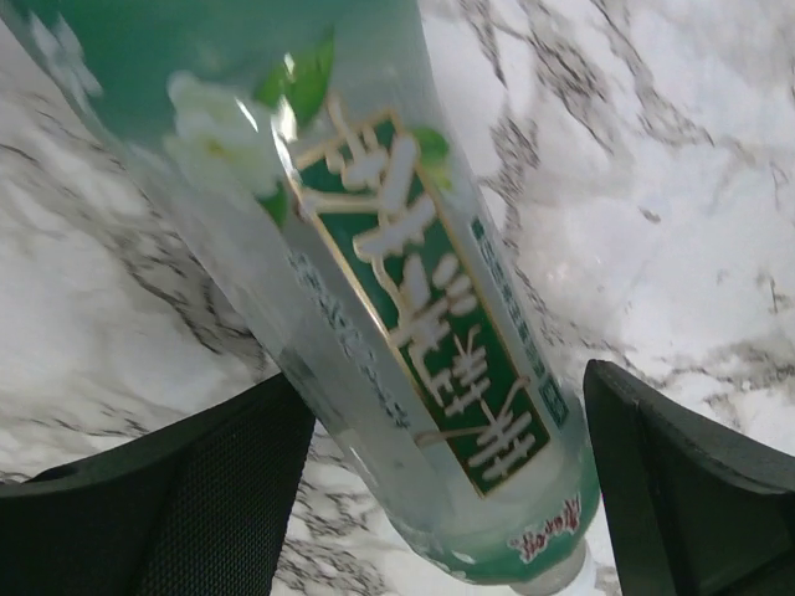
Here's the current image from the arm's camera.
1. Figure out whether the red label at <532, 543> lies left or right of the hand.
right
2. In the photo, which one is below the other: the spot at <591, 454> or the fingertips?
the spot at <591, 454>
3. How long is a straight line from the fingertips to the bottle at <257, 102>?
~8.8 centimetres
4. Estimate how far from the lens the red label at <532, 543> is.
~12.6 centimetres
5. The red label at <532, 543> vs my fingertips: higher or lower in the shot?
lower
